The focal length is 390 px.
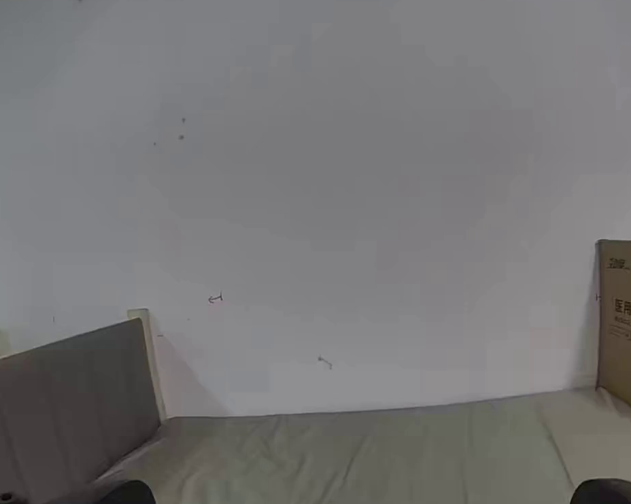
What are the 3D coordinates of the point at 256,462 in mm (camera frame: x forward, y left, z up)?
(831, 155, -500)

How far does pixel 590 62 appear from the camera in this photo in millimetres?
1023

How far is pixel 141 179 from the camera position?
4.100 feet

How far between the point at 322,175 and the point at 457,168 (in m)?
0.41

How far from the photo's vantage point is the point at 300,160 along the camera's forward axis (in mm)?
1175

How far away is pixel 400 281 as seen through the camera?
3.704ft

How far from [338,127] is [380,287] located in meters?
0.51

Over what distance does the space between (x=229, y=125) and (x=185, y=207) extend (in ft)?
0.97

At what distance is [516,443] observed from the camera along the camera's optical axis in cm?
74.8

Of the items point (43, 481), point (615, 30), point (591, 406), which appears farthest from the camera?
point (615, 30)

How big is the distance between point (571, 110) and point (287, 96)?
0.93m

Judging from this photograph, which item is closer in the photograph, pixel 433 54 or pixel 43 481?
pixel 43 481

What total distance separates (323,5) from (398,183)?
2.230 feet

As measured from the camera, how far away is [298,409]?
115.8 cm

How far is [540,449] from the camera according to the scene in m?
0.70

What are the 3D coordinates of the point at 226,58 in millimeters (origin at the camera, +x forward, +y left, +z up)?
(1212, 313, 664)

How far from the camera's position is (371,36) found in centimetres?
114.4

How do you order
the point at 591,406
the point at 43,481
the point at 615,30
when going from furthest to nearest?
1. the point at 615,30
2. the point at 591,406
3. the point at 43,481

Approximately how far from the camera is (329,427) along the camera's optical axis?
3.314 feet

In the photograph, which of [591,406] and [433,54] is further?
[433,54]

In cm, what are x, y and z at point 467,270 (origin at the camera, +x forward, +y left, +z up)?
(110.2, -45.5, -4.7)

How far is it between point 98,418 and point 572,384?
1443 mm
